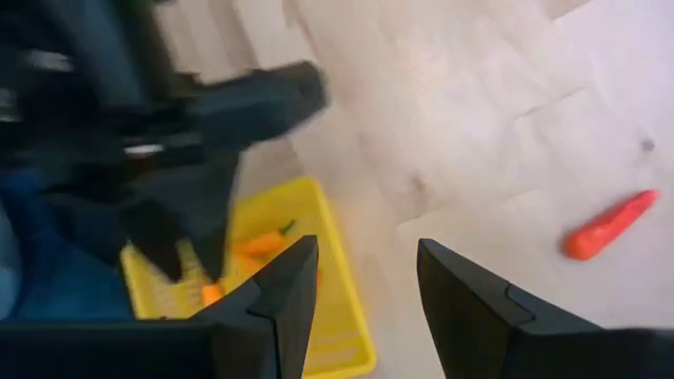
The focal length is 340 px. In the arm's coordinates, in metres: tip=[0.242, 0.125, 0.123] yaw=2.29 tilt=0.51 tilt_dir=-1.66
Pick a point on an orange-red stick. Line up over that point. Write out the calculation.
Orange-red stick: pixel (610, 227)
Going straight down, the gripper lands at: (424, 218)
Error right in the picture: about 0.102 m
Error up in the picture: about -0.002 m
Picture right, in the arm's axes = (cos(yaw), sin(yaw)) = (cos(2.29), sin(2.29)) = (-0.659, 0.752)
Picture up, in the arm's axes = (-sin(yaw), cos(yaw)) = (-0.752, -0.659)
Move = error right * picture right + error up * picture up = 0.102 * (-0.659, 0.752) + (-0.002) * (-0.752, -0.659) = (-0.066, 0.078) m
New position = tip + move = (0.242, 0.125) + (-0.066, 0.078) = (0.176, 0.203) m
Length of the move = sqrt((-0.066)^2 + 0.078^2) = 0.102 m
Lined up already (within 0.02 m)? 0.102 >= 0.02, so no
